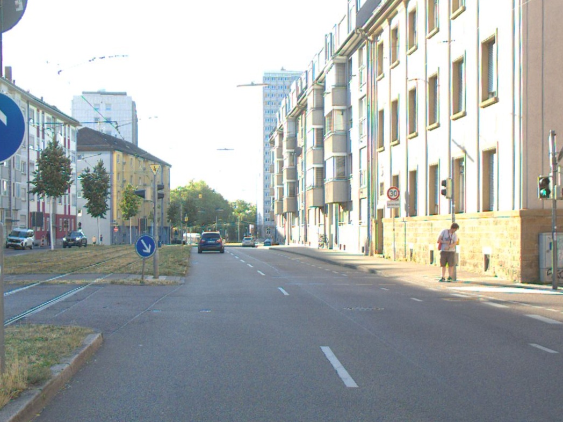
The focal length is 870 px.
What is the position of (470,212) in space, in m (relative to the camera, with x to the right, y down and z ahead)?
(6.41, 0.07, 29.97)

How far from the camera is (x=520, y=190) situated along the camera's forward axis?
85.1 ft

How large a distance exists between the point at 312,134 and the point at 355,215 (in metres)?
14.1

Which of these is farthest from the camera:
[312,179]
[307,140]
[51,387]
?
[307,140]

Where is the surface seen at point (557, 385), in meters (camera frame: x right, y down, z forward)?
(2.80, 1.69, 8.96)

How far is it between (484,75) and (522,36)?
3371 millimetres

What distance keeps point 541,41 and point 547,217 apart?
16.1ft

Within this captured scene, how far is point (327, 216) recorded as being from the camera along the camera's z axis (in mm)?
61832

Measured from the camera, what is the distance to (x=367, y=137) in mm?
47196

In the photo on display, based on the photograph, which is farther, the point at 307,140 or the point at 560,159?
the point at 307,140

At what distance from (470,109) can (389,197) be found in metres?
9.96

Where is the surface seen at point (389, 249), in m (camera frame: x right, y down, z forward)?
(5.19, 1.79, 42.51)

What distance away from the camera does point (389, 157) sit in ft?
139

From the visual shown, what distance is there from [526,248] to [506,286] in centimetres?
179

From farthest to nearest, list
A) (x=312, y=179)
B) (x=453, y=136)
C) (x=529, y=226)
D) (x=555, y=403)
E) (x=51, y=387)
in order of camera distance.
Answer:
(x=312, y=179) > (x=453, y=136) > (x=529, y=226) > (x=555, y=403) > (x=51, y=387)

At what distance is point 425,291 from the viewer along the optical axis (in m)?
22.9

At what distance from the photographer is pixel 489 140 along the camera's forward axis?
94.1 ft

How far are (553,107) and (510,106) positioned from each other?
1323mm

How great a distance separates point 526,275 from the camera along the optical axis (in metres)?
25.6

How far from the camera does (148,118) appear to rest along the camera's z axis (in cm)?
3571

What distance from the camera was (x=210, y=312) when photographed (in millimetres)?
15756

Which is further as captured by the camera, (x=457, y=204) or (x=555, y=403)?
(x=457, y=204)

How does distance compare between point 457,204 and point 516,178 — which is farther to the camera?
point 457,204
